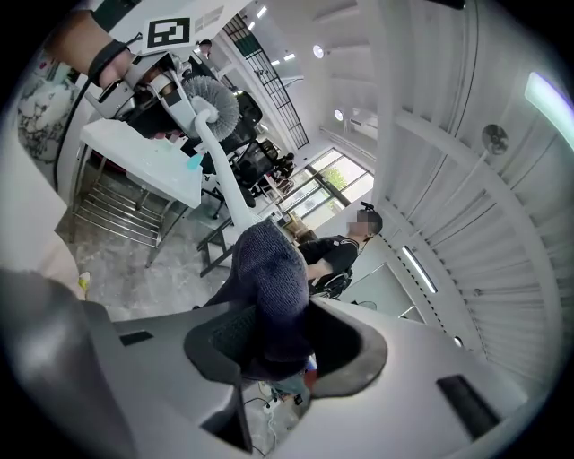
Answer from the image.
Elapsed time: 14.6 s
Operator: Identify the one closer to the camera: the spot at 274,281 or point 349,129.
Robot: spot at 274,281
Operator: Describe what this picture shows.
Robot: A fisheye view from a gripper shows its jaws around a dark fuzzy item with a long pale stem, in a bright indoor space with a white table, a person wearing a cap, large windows and a high white ceiling.
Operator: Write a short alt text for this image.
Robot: A wide-angle gripper camera view of a bright room with a white table, a person in dark clothing and a tall ceiling.
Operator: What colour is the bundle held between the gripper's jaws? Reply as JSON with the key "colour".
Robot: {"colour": "dark blue"}
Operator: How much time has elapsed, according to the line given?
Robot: The elapsed time is 14.6 s.
